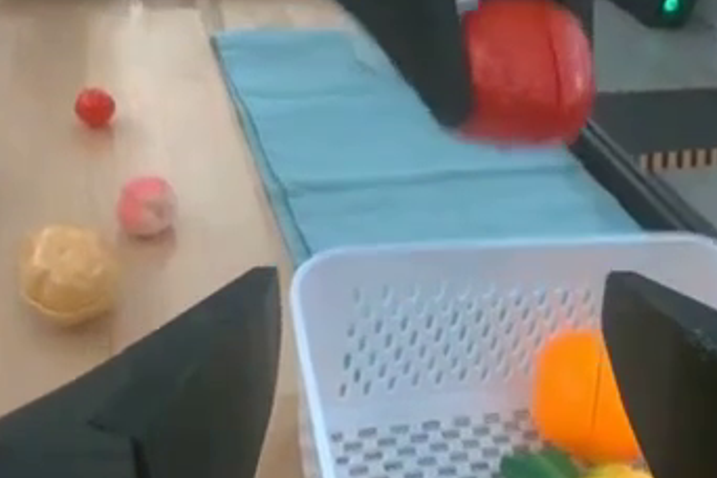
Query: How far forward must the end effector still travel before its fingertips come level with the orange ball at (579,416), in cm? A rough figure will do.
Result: Approximately 13 cm
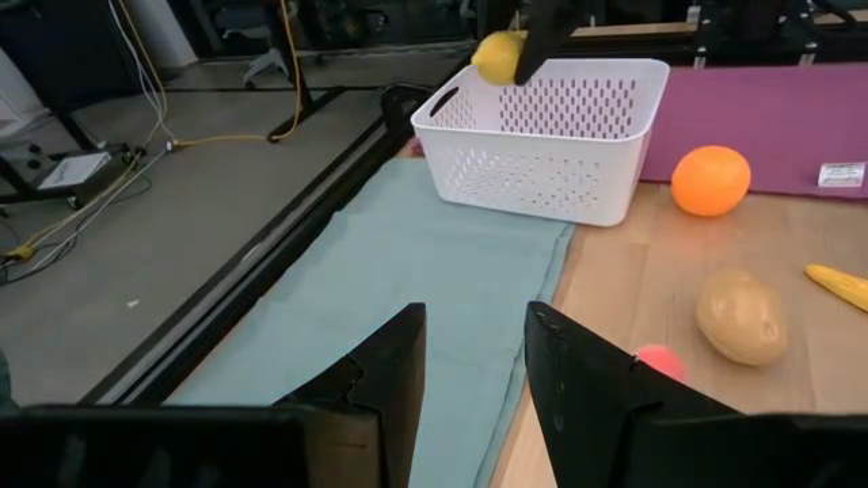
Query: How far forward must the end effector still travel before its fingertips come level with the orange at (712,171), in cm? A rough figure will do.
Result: Approximately 23 cm
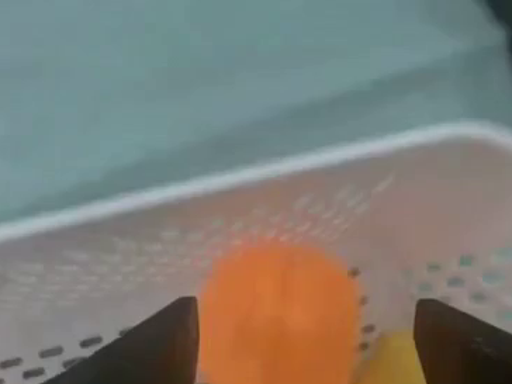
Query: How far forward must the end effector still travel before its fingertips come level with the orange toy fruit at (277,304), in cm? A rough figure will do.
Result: Approximately 2 cm
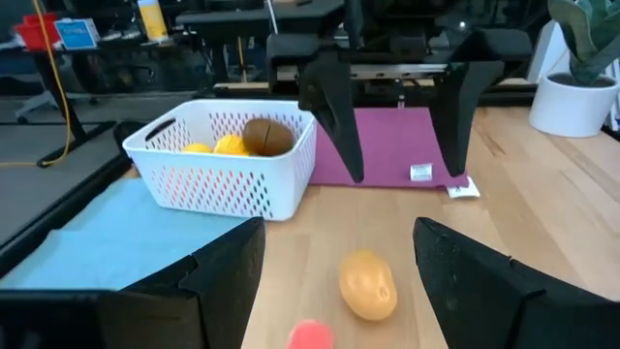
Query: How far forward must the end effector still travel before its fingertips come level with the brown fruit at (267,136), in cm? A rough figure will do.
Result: Approximately 28 cm
